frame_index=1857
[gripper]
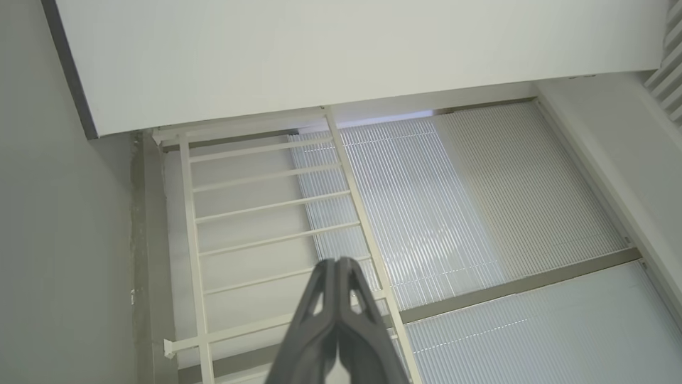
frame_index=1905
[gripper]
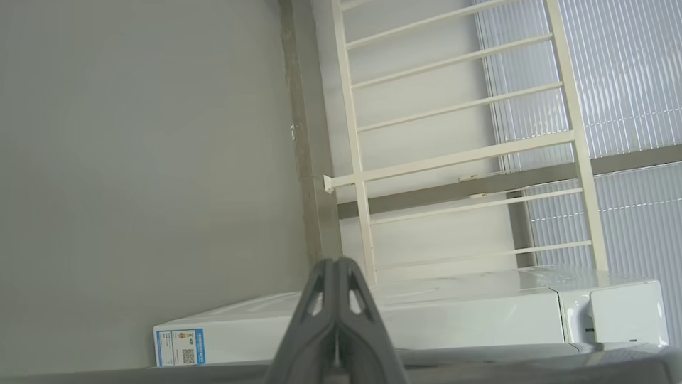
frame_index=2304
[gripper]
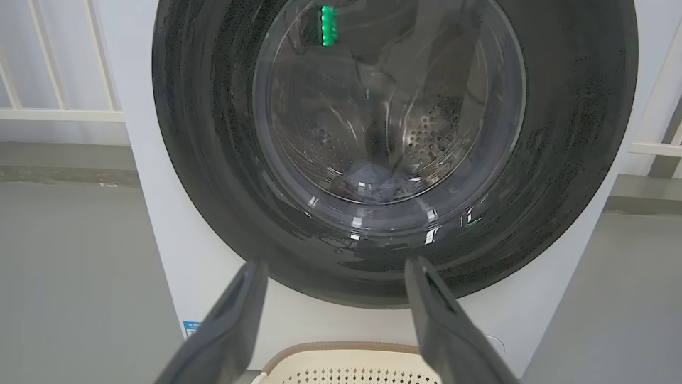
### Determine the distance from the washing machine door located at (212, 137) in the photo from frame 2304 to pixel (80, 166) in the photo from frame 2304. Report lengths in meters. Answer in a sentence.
The real-world distance between the washing machine door located at (212, 137) in the photo from frame 2304 and pixel (80, 166) in the photo from frame 2304 is approximately 1.01 m.

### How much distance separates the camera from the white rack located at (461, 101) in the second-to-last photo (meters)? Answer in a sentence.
The camera is separated from the white rack located at (461, 101) in the second-to-last photo by 1.14 m.

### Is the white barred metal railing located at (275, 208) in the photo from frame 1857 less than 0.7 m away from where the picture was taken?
no

